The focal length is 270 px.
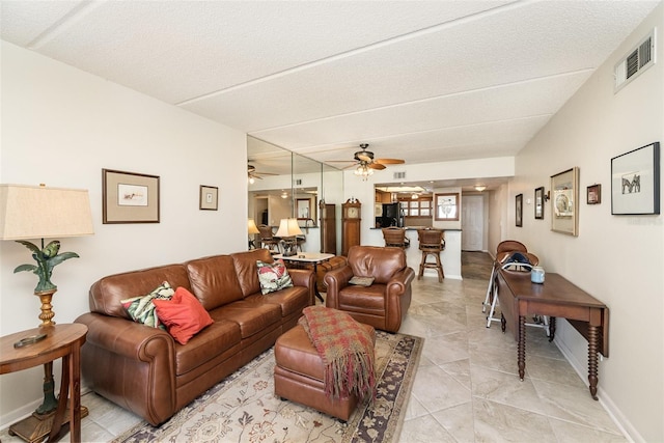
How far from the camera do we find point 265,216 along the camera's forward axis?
4367 millimetres

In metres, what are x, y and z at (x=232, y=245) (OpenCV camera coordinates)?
(-1.33, 0.32, 3.67)

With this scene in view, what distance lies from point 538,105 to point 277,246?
3.84 meters

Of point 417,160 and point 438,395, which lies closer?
point 438,395

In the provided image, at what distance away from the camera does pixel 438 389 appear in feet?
6.91

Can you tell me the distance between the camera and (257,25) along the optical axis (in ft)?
5.36

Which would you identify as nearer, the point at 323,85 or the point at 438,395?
the point at 438,395

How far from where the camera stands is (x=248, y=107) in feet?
9.45

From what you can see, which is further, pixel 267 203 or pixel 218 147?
pixel 267 203

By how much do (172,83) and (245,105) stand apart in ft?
2.19

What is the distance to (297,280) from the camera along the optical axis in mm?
3348

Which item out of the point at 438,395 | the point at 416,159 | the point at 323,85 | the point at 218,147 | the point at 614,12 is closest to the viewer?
the point at 614,12

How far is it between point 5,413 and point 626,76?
456cm

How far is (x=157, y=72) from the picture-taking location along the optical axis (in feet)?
7.18

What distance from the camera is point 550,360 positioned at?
2.53 metres

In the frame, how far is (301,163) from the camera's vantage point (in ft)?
17.1

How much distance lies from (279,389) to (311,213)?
12.8ft

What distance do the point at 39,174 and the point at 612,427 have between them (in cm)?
418

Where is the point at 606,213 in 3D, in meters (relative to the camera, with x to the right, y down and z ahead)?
(1.98, -0.06, 1.97)

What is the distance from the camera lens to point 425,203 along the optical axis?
9.94 meters

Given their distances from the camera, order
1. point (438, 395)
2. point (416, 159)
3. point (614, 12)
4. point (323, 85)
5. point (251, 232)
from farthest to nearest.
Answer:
point (416, 159)
point (251, 232)
point (323, 85)
point (438, 395)
point (614, 12)

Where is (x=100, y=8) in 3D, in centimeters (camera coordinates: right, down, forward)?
(-129, -118, 152)

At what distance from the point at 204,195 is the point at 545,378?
3.75 m
